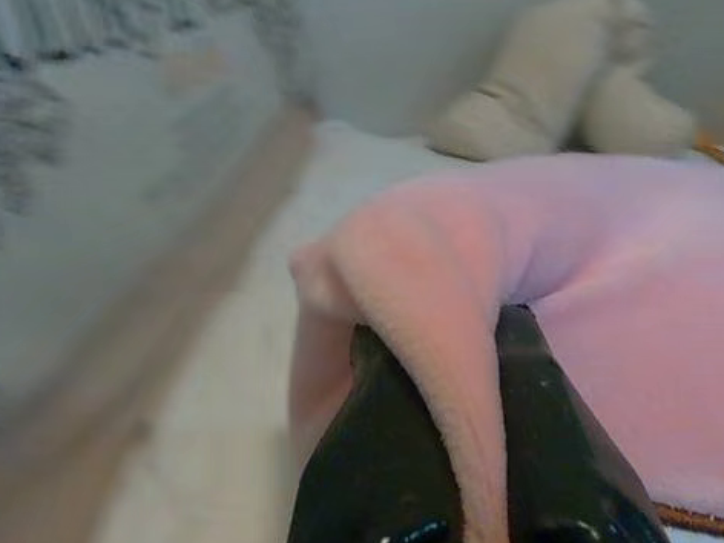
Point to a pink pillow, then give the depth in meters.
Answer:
(672, 313), 0.108 meters

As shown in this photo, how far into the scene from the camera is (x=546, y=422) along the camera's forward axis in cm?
6.3

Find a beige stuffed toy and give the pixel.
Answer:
(566, 75)

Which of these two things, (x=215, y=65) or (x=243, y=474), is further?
(x=215, y=65)

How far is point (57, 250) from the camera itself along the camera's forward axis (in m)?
0.42

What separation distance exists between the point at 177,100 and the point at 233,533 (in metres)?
0.42

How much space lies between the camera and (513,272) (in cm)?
9.5

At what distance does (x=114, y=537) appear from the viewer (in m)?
0.39

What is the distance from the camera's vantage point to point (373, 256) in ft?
0.27

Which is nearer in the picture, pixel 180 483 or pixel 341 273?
pixel 341 273

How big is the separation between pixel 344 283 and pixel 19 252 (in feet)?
1.19

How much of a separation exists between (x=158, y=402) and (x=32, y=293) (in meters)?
0.14

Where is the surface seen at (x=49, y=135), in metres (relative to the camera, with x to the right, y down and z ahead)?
(-0.204, -0.089, 0.426)

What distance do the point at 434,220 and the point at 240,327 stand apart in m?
0.53

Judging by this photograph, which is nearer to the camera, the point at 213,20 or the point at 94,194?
the point at 94,194

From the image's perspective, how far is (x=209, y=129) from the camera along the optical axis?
72.0cm

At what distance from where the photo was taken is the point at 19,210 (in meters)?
0.39

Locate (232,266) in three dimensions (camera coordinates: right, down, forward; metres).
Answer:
(-0.141, -0.006, 0.702)

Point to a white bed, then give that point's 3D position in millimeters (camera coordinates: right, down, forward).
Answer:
[236,404], at (-98, 105, 505)

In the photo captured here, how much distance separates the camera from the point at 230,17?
2.761 feet
